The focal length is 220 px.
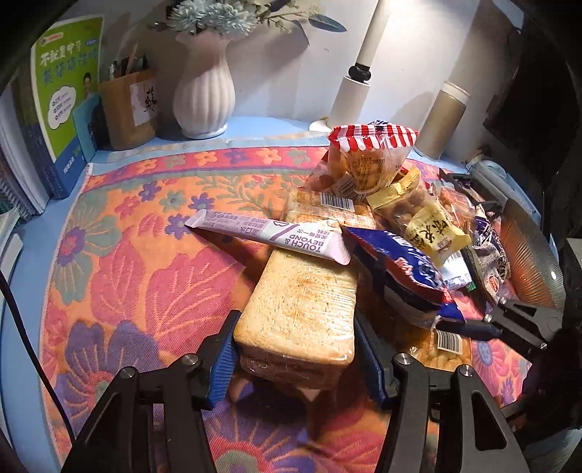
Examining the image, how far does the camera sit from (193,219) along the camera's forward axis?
0.591 feet

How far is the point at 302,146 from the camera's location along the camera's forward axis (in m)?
0.27

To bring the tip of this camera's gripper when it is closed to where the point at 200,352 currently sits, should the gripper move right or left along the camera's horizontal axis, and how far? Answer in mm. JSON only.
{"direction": "left", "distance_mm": 37}

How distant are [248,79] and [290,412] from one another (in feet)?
1.44

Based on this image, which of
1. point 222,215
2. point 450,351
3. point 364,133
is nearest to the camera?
point 450,351

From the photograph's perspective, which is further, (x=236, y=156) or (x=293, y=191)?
(x=236, y=156)

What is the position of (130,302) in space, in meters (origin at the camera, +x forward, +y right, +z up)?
(0.130, -0.117, -0.033)

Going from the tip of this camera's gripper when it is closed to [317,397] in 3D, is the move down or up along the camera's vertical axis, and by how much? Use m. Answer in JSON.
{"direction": "down", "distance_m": 0.056}

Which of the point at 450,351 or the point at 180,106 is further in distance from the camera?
the point at 180,106

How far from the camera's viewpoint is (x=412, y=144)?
169mm

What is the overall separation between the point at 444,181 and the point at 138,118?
0.53 metres

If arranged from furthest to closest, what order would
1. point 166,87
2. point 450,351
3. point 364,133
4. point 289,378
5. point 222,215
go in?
point 166,87 > point 222,215 > point 364,133 > point 450,351 > point 289,378

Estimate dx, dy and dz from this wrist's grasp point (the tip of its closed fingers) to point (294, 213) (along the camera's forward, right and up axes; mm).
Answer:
(35, 2, 67)

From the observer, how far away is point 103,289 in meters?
0.13

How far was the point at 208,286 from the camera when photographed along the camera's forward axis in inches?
6.00

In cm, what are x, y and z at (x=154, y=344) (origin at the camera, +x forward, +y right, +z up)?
(12.0, -9.1, -5.7)

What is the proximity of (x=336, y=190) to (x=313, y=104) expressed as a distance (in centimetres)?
28.0

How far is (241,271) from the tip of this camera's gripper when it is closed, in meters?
0.06

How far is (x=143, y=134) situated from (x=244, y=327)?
1.109 feet

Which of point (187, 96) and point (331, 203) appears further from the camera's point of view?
point (187, 96)

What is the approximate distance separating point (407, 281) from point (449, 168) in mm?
494

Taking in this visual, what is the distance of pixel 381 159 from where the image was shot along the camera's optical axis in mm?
161

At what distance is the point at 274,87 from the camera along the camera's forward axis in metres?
0.31

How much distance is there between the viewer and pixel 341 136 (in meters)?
0.14

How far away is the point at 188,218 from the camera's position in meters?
0.18

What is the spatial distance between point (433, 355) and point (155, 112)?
447 millimetres

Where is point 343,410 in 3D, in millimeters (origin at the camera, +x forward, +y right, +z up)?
(120, 34, -101)
